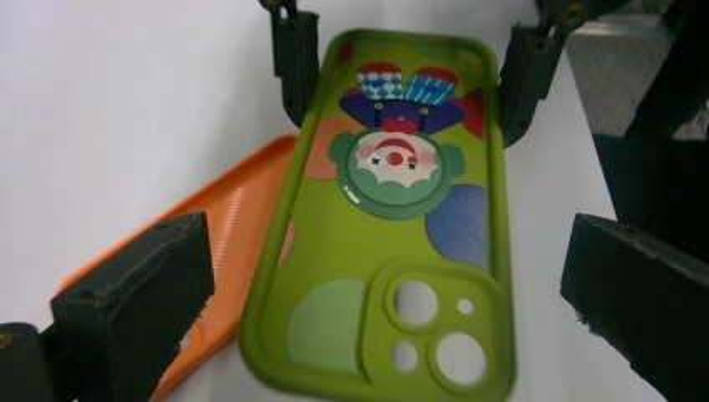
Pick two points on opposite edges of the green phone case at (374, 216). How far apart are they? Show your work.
Actual span ~ 6.4 cm
Endpoints: (275, 216), (505, 216)
Span in the image = 505 - 275 = 230 px
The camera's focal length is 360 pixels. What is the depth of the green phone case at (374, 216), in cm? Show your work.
Depth = focal length * actual span / span in the image = 360 * 6.4 / 230 = 10.0 cm
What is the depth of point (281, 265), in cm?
9.5
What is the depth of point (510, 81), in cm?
11.4
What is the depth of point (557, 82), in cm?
25.1
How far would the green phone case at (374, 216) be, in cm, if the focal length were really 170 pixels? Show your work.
Depth = focal length * actual span / span in the image = 170 * 6.4 / 230 = 4.7 cm
